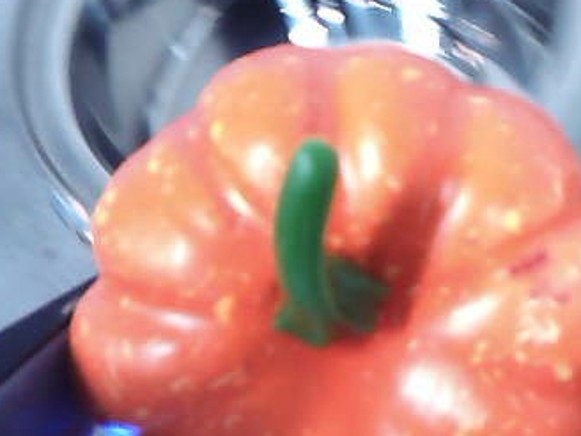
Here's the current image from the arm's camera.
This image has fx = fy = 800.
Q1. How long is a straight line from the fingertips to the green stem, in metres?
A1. about 0.040 m

